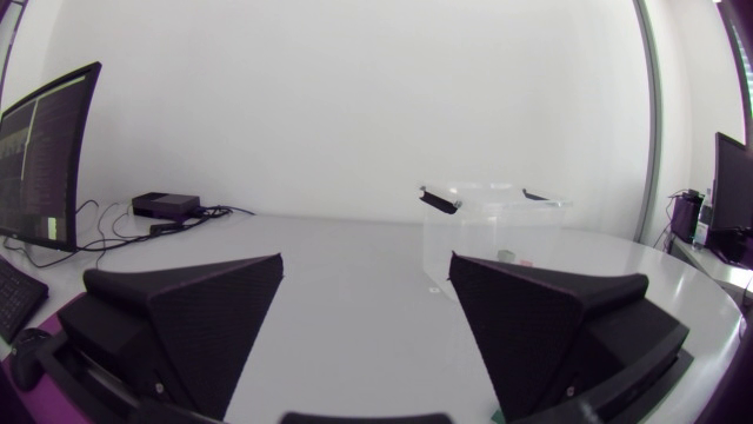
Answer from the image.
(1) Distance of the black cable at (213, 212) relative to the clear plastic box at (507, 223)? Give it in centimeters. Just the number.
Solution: 78.9
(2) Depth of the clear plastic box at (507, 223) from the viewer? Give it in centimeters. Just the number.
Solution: 36.8
